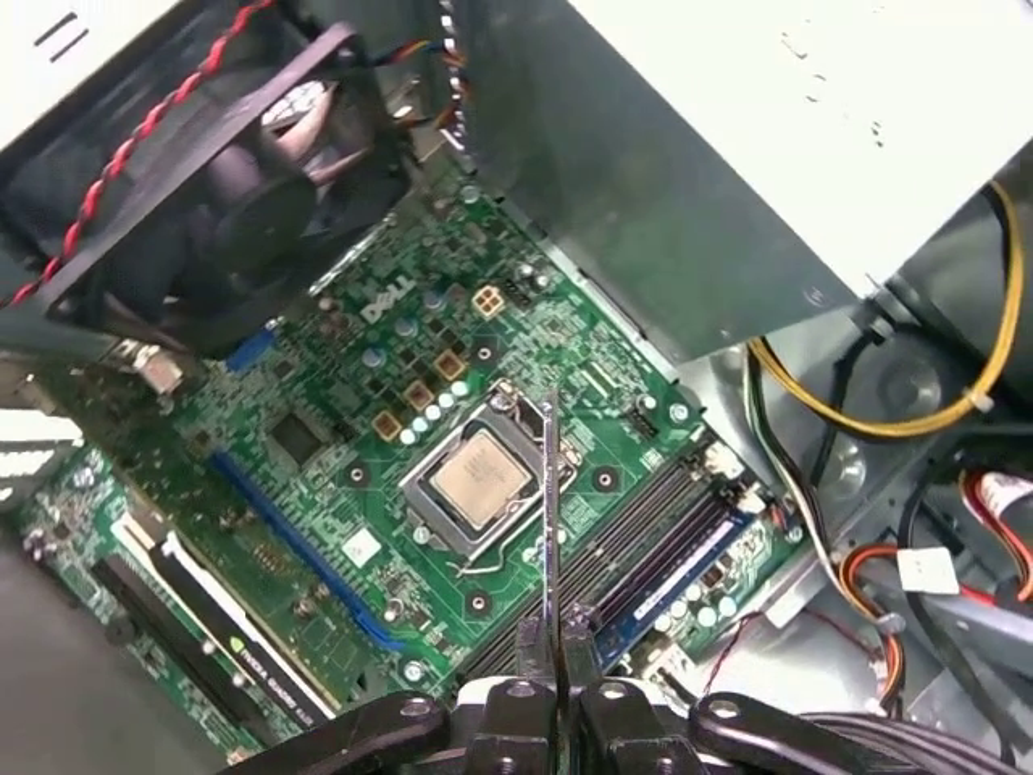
How wide should I open the fingers to get around the CPU socket at (x=475, y=485), in cm?
around 5.9 cm

What depth would a depth sensor at the camera report for the CPU socket at (x=475, y=485), in cm?
around 26.7 cm

the black case fan at (x=234, y=210) or the motherboard at (x=302, y=528) nearer to camera
the black case fan

